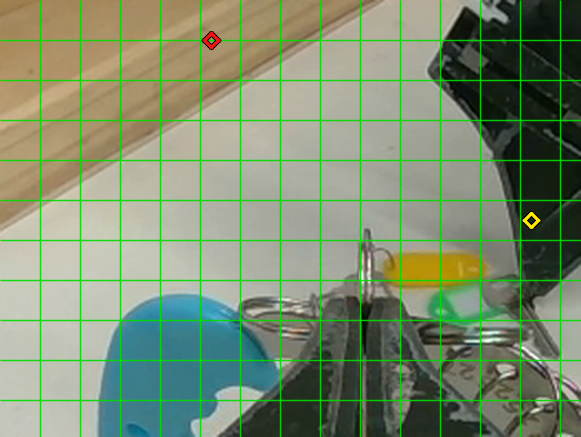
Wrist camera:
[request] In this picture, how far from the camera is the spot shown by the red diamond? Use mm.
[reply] 522
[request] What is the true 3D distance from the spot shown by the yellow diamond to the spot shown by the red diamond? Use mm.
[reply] 256
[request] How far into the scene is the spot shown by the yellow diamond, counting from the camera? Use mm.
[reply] 340
